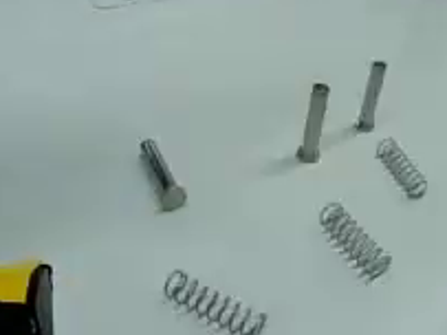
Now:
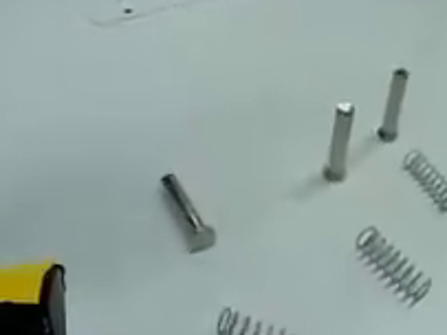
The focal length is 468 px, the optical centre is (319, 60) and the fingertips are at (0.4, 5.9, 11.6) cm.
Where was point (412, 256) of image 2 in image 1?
[374, 235]
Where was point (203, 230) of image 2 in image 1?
[175, 190]
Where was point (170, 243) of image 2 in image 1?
[141, 202]
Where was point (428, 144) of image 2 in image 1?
[402, 135]
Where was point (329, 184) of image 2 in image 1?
[302, 164]
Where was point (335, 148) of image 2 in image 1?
[310, 129]
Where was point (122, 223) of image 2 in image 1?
[97, 186]
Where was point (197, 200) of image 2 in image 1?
[172, 164]
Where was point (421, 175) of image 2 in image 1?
[393, 163]
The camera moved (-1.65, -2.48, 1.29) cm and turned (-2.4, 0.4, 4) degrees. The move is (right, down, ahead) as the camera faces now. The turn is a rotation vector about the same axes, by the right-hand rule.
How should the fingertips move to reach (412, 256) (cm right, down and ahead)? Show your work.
Match in image 1: (374, 235)
Lens distortion: too large to triangulate
Depth ≈ 26.2 cm
Right of the camera ≈ 5.7 cm
Down from the camera ≈ 11.9 cm
Offset = (right, down, depth) - fingertips = (5.7, 11.9, 26.2) - (0.4, 5.9, 11.6) = (5.3, 6.0, 14.6) cm
Between the fingers? no
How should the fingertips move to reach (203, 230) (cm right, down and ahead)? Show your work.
Match in image 1: (175, 190)
Lens distortion: significant, but it mostly cancels in the depth
With the camera's turn undone = (175, 190) rotated by (2.4, -0.4, -4) degrees = (182, 179)
Disparity in y = 179 - 230 = -51 px
Pixels from centre = 179 - 60 = 119 px
Depth = (focal length * move down - pixels from centre * move ahead) / disparity = (468 * (-2.48) - 119 * 1.29) / (-51) = (-1160.64 - 153.51) / (-51) = -1314.15 / (-51) = 25.8 cm
Right of the camera ≈ -6.8 cm
Down from the camera ≈ 10.0 cm
Offset = (right, down, depth) - fingertips = (-6.8, 10.0, 25.8) - (0.4, 5.9, 11.6) = (-7.2, 4.1, 14.2) cm
Between the fingers? no
